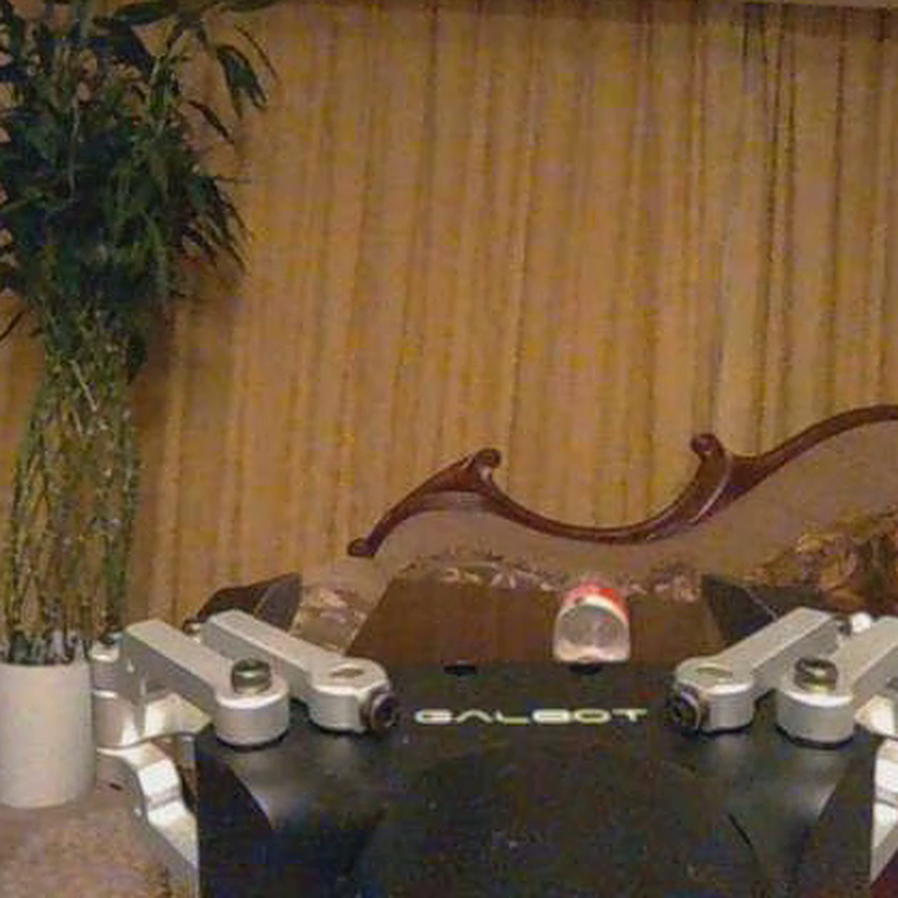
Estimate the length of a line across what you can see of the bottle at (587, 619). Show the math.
Actual size ≈ 6.2 cm
Edge pixels: (555, 619), (628, 619)
Size in the image = 628 - 555 = 73 px
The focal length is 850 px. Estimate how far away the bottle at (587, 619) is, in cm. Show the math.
Depth = focal length × actual size / size in the image = 850 × 6.2 / 73 = 72.2 cm
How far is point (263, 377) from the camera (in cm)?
269.2
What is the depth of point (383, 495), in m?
2.695
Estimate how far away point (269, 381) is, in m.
2.693
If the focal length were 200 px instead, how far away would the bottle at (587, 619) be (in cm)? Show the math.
Depth = focal length × actual size / size in the image = 200 × 6.2 / 73 = 17.0 cm
